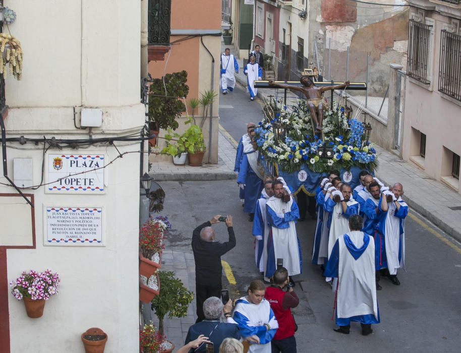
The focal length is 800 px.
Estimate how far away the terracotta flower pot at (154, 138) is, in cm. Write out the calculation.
Edges: (155, 129), (152, 147)
Physical size ≈ 24.3 cm
Size in the image = √((155 - 152)² + (147 - 129)²) = 18 px
Depth = focal length · physical size / size in the image = 800 · 24.3 / 18 = 1080.0 cm
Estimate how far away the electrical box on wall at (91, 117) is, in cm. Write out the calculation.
Edges: (80, 117), (102, 117)
Physical size ≈ 20.4 cm
Size in the image = 102 - 80 = 22 px
Depth = focal length · physical size / size in the image = 800 · 20.4 / 22 = 741.8 cm
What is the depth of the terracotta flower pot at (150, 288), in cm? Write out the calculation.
Edges: (157, 273), (140, 301)
Physical size ≈ 34.1 cm
Size in the image = √((157 - 140)² + (301 - 273)²) = 33 px
Depth = focal length · physical size / size in the image = 800 · 34.1 / 33 = 826.7 cm
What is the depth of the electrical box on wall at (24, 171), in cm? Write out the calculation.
Edges: (23, 157), (23, 187)
Physical size ≈ 27.5 cm
Size in the image = 187 - 157 = 30 px
Depth = focal length · physical size / size in the image = 800 · 27.5 / 30 = 733.3 cm
